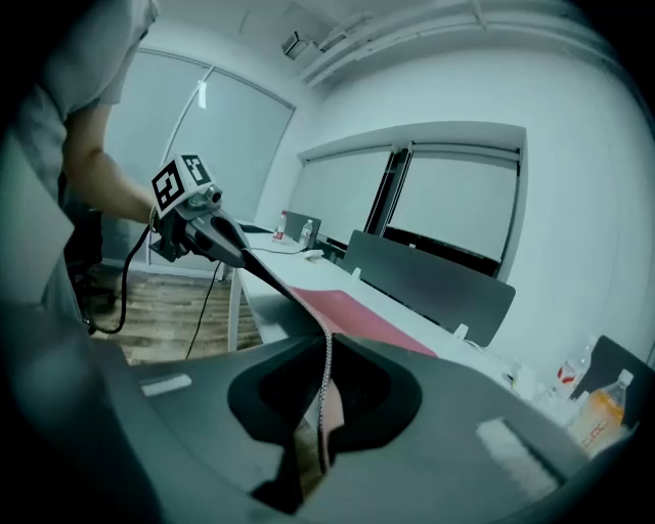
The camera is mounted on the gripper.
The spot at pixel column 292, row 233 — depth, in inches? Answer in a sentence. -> From the viewpoint of this photo, the spot at pixel column 292, row 233 is 55.5 inches away.
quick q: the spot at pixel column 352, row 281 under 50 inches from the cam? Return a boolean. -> True
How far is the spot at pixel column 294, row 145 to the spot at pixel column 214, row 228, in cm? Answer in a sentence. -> The vector from the spot at pixel column 294, row 145 to the spot at pixel column 214, row 228 has a length of 201.3 centimetres.
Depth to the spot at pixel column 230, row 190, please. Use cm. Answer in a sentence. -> The distance from the camera to the spot at pixel column 230, row 190 is 143.8 centimetres.
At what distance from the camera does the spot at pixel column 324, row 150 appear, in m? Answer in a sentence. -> The camera is separated from the spot at pixel column 324, row 150 by 1.437 metres.
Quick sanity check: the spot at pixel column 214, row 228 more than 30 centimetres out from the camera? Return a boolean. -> False
